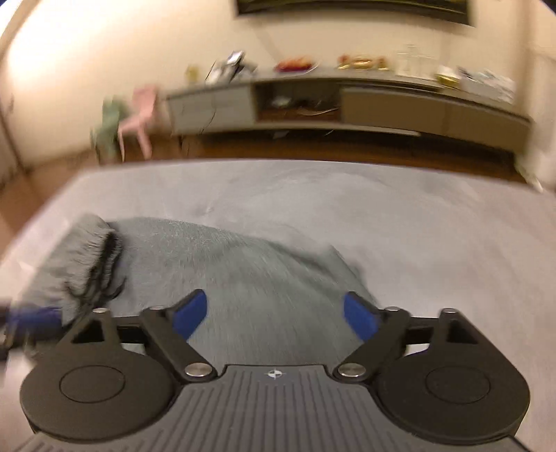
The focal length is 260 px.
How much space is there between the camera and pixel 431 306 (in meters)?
0.20

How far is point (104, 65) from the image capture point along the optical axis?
1628 mm

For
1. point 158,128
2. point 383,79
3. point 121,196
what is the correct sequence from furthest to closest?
point 158,128 → point 383,79 → point 121,196

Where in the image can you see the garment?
(222, 264)

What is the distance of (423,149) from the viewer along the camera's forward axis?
4.125ft

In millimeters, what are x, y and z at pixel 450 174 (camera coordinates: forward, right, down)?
(336, 274, -90)

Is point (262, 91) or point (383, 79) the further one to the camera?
point (262, 91)

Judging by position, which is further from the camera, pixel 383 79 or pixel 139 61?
pixel 139 61

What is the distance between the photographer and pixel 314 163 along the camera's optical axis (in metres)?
0.39

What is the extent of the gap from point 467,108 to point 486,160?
401 millimetres

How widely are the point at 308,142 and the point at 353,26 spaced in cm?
81.2

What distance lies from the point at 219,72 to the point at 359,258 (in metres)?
1.61

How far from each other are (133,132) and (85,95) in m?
0.92

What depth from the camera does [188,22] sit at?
1.30m

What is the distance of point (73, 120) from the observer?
7.119ft

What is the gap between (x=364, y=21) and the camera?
1077 millimetres

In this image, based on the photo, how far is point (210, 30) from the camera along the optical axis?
4.389 ft

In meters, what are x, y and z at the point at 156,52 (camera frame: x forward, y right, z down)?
(1.509, -0.962, -1.414)

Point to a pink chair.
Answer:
(138,115)
